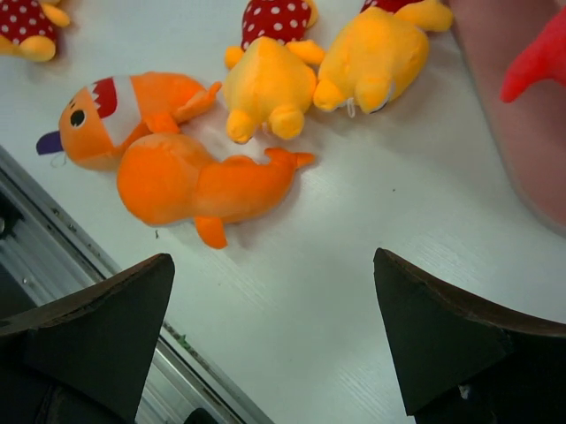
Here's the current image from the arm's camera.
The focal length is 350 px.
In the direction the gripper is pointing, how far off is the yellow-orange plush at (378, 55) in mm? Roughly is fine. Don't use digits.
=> two hundred fifty millimetres
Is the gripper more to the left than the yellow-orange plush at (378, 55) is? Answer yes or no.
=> yes
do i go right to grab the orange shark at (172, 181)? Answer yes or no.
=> no
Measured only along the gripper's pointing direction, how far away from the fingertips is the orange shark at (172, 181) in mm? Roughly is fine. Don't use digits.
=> one hundred eighty-three millimetres
